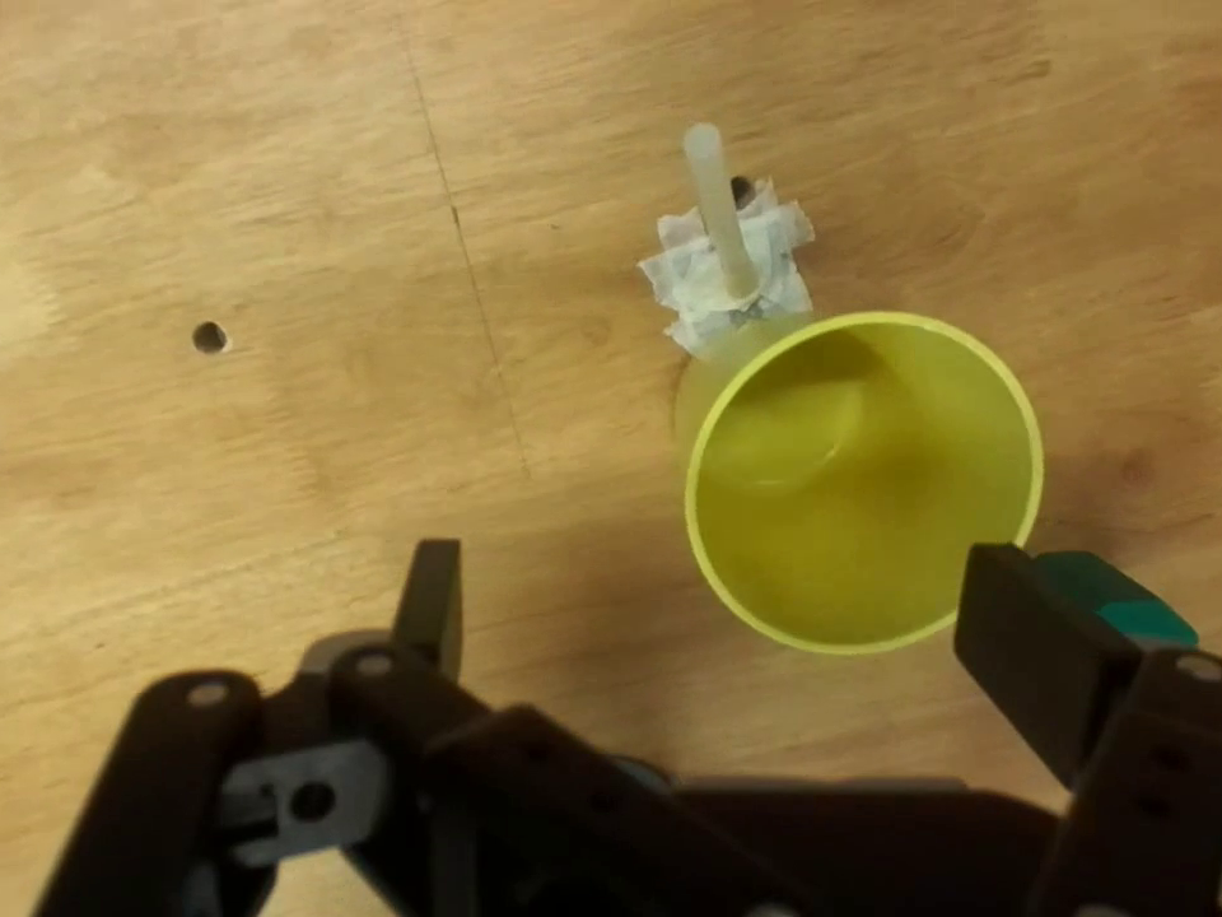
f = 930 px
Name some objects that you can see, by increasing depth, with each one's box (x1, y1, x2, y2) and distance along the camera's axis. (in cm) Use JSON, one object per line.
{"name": "translucent plastic stick", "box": [684, 124, 760, 299], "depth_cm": 17.5}
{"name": "yellow plastic cup", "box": [675, 312, 1044, 655], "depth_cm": 27.1}

